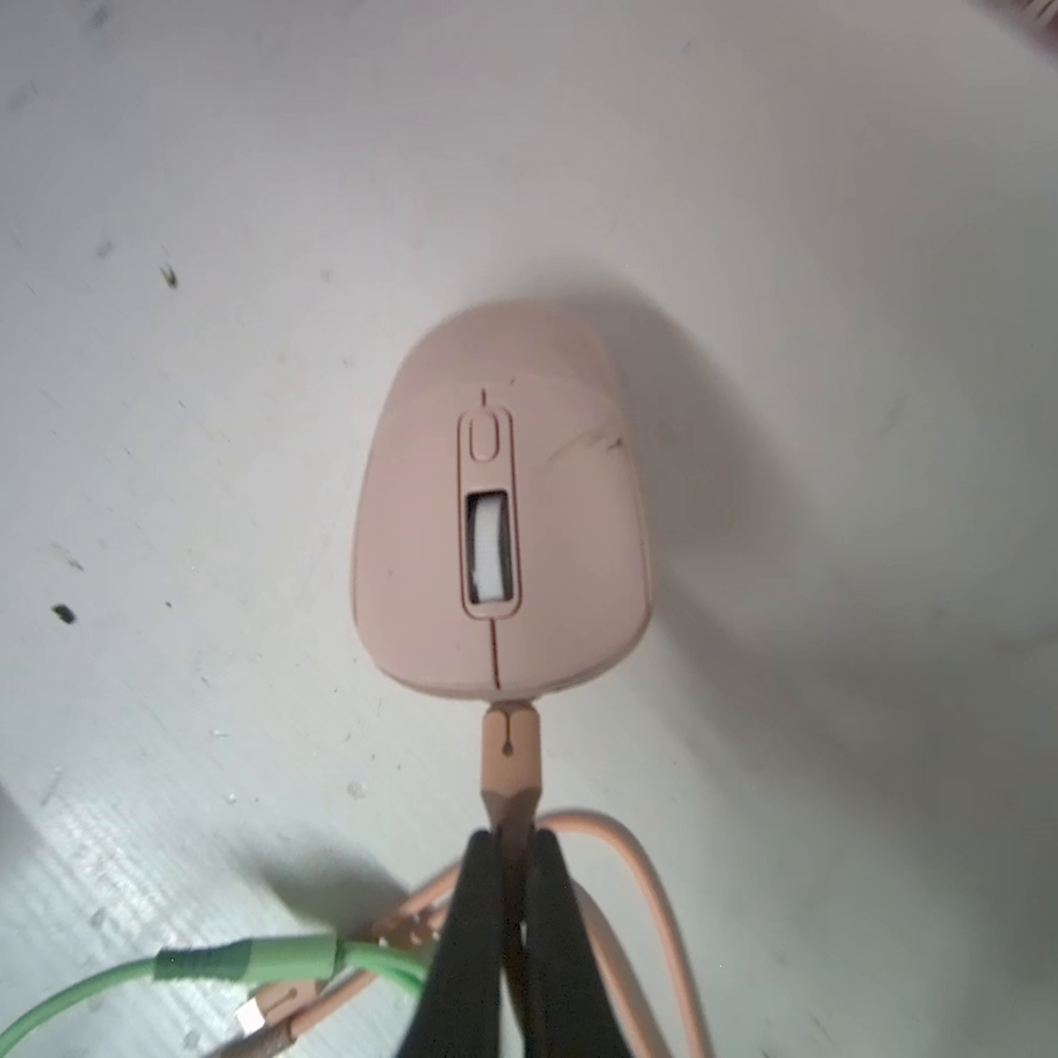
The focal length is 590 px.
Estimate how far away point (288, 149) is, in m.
0.192
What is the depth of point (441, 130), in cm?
19.4
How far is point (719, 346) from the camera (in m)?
0.182
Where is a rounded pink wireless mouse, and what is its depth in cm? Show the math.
Position in the image: (502, 563)
Endpoints: (358, 510), (640, 493)
Apparent size = √((640 - 358)² + (510 - 493)²) = 283 px
Physical size ≈ 5.2 cm
Depth = focal length · physical size / apparent size = 590 · 5.2 / 283 = 10.8 cm
